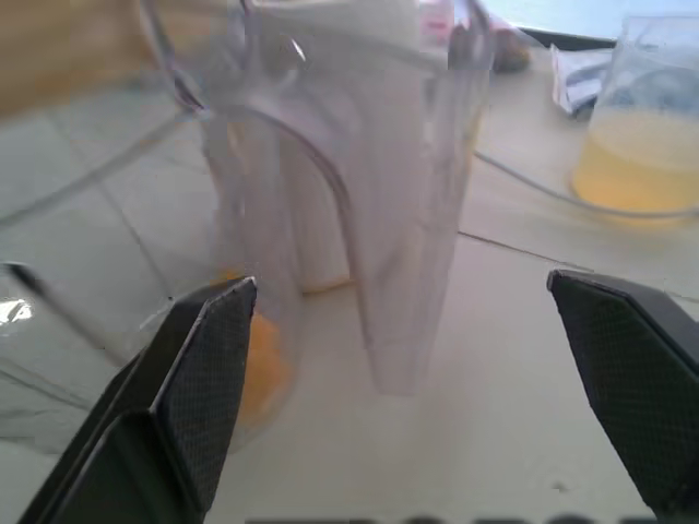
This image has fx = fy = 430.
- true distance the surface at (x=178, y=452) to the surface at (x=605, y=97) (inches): 12.8
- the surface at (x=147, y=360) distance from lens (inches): 2.5
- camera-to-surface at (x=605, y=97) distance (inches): 11.1
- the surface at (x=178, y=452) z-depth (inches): 2.4
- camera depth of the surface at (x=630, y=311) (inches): 2.8
